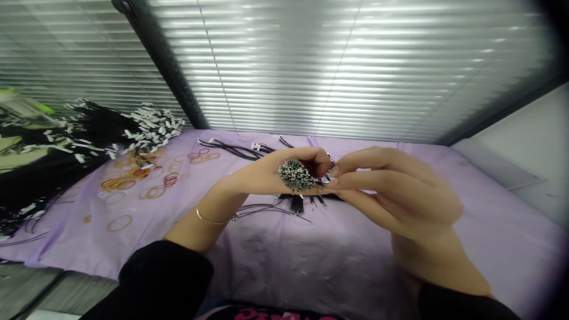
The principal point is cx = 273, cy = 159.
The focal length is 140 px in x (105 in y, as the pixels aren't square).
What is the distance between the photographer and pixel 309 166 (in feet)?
0.487

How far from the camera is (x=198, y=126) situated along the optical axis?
64.1 cm

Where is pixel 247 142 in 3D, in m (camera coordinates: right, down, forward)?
(-0.100, -0.090, 0.544)

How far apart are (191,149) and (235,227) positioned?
40.1 cm

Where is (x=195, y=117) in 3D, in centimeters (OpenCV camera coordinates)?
(-34.0, -24.6, 61.3)

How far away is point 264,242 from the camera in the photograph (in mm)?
283

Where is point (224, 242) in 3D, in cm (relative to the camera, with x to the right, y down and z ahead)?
(-9.9, 22.3, 28.2)

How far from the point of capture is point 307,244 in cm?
28.2

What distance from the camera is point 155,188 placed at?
0.390 metres

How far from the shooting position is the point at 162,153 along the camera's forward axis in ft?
1.682

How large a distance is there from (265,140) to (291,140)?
0.353ft

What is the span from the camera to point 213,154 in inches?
20.11

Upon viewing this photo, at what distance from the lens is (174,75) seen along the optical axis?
0.466 meters

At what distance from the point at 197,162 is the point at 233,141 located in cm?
16.4

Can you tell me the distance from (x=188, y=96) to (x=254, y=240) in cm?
66.8

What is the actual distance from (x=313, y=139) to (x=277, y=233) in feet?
1.439

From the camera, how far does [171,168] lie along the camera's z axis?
0.452 meters
